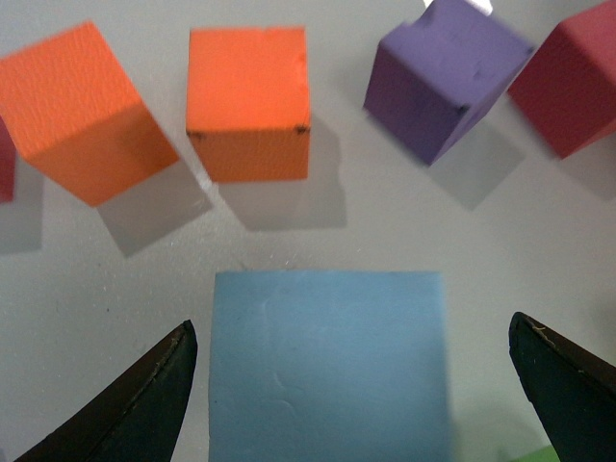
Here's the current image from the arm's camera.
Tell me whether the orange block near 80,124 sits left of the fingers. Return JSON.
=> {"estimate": true}
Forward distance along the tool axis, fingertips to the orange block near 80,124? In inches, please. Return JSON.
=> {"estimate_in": 3.8}
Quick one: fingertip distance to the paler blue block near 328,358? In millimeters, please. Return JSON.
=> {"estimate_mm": 13}
